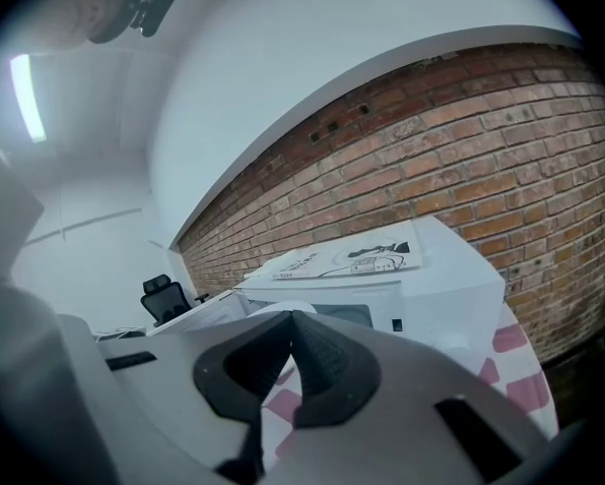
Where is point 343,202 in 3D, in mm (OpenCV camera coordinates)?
(144, -138, 517)

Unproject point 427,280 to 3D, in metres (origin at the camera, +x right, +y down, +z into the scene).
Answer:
(0.120, 0.037, 0.122)

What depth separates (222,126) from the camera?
52.3 centimetres

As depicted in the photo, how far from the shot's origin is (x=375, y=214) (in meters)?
0.47

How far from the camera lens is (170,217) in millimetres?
1300

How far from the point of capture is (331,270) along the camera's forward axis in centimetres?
21.0

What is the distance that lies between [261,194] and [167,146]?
1.21 meters

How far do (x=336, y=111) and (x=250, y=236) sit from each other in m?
0.73

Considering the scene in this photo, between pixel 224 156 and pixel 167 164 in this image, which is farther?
pixel 167 164

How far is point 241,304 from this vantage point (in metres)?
0.33

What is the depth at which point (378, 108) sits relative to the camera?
13.88 inches

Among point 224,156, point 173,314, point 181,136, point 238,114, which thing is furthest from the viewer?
point 173,314

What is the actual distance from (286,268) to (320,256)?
0.07 m

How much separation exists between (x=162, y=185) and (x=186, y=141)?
0.89m

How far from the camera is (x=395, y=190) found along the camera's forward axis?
0.42 meters

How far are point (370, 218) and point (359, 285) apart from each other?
0.37 metres

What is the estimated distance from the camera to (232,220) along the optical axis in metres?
0.90

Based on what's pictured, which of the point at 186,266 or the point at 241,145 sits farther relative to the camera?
the point at 186,266

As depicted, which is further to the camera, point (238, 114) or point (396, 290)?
point (238, 114)

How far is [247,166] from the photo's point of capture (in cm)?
65.6

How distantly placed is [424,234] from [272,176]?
24.01 inches

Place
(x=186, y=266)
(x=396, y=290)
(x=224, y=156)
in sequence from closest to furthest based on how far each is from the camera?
(x=396, y=290) → (x=224, y=156) → (x=186, y=266)

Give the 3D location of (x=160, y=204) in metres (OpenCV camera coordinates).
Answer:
(-1.778, -0.457, 1.461)
